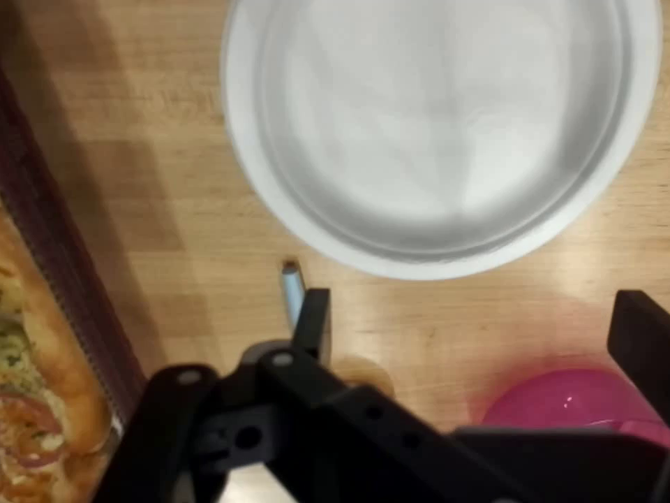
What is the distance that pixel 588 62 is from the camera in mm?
181

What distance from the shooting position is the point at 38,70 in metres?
0.197

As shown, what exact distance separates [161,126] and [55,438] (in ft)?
0.583

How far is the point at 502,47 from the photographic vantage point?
18.8 centimetres

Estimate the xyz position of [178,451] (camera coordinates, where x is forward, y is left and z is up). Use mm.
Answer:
(88, 26, -33)

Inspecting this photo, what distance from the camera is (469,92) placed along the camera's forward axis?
7.76 inches

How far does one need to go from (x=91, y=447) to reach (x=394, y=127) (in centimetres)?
21.9

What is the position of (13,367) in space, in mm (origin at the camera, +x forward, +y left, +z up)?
(255, 150, -54)

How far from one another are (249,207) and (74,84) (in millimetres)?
78

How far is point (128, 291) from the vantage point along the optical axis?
25.4 cm

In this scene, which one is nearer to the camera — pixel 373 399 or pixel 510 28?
pixel 373 399

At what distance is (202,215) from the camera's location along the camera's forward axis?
9.04 inches

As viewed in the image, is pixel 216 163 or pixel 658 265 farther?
pixel 658 265

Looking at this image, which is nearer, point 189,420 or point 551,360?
point 189,420

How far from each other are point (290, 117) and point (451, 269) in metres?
0.091

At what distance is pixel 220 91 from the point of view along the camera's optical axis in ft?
0.646

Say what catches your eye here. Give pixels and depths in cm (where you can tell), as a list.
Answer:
- white plate (440,126): 20.5 cm
- pizza box (36,182): 20.2 cm
- thin rod (293,290)
- pink bowl (559,401): 25.8 cm

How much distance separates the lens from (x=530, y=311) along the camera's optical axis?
25.7 centimetres
